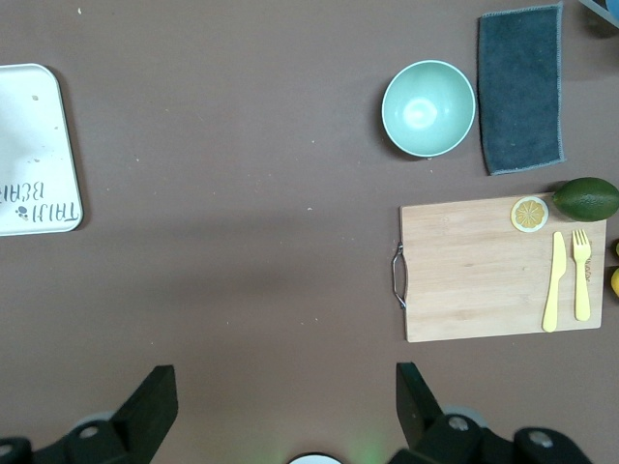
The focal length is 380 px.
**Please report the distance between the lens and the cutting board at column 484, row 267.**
61.9 centimeters

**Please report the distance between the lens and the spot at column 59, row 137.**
59.5 centimeters

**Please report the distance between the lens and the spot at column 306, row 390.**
67.7 centimeters

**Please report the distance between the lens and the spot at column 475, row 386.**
66.7 centimeters

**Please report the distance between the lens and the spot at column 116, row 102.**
58.7 centimeters

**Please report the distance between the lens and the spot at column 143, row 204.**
61.7 centimeters

